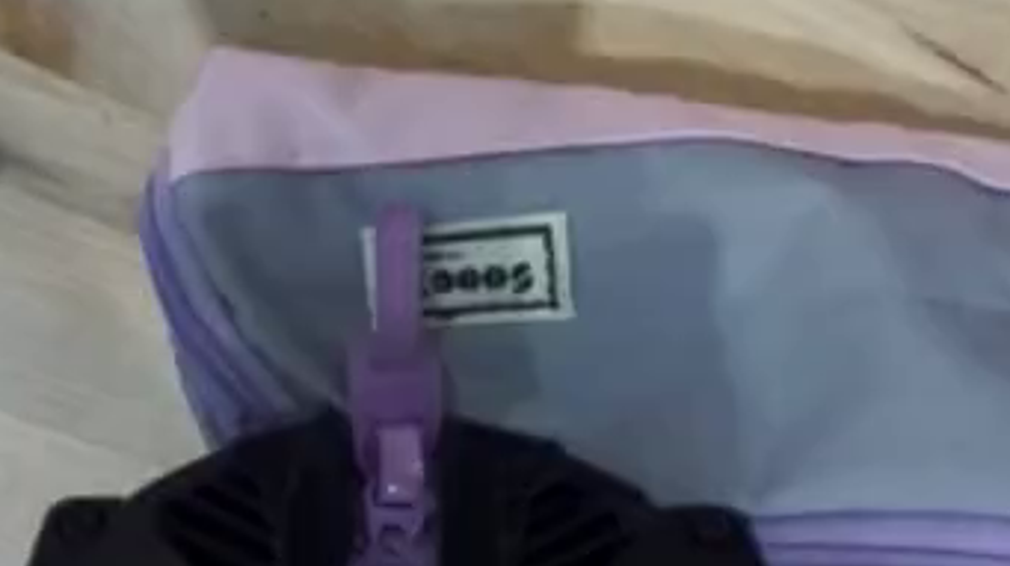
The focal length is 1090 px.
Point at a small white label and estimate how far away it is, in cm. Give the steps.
Position in the image: (499, 271)
Endpoints: (492, 221), (499, 321)
Size in the image = √((499 − 492)² + (321 − 221)²) = 100 px
Real size ≈ 2.0 cm
Distance = focal length × real size / size in the image = 1090 × 2.0 / 100 = 21.8 cm
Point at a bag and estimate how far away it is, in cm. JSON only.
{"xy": [833, 321], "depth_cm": 20.9}
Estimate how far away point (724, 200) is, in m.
0.213
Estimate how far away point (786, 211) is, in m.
0.212
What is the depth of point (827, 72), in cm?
23.9
